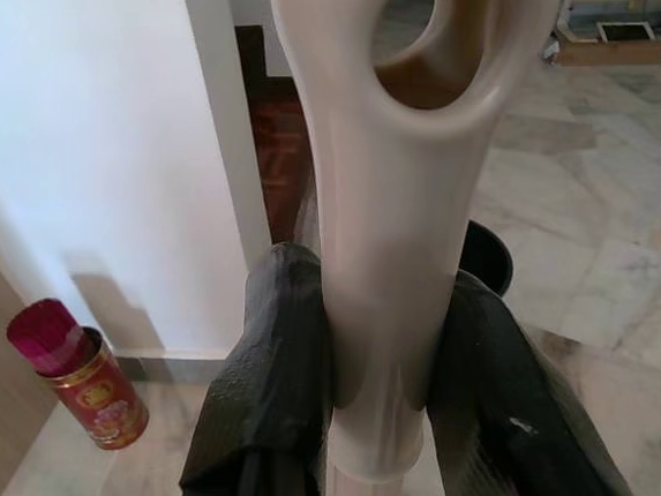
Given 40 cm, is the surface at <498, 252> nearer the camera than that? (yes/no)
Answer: No
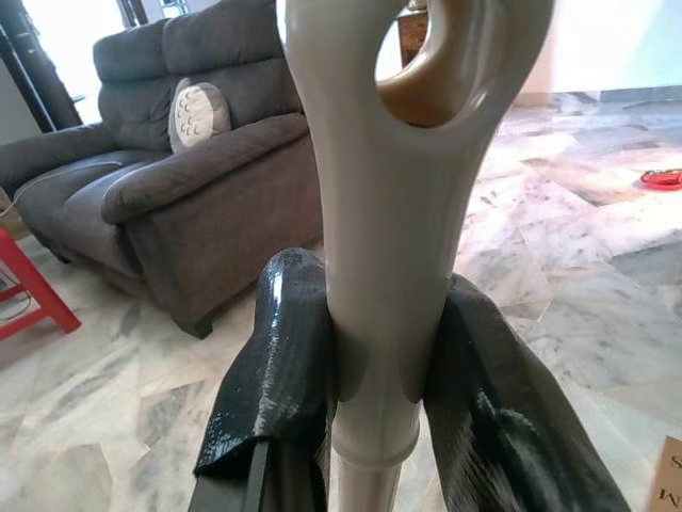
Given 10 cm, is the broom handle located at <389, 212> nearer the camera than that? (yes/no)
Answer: Yes
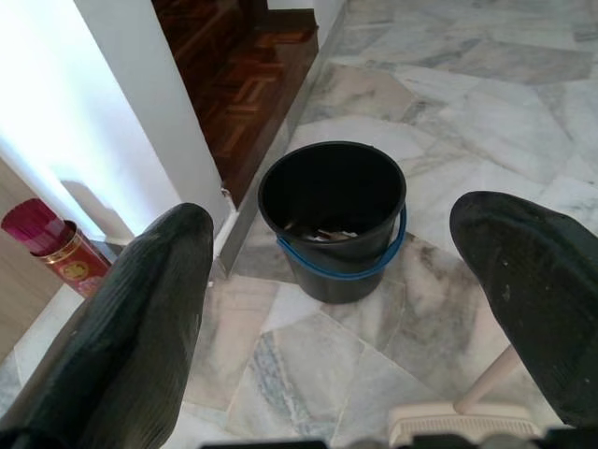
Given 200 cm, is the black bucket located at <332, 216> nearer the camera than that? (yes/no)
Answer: Yes
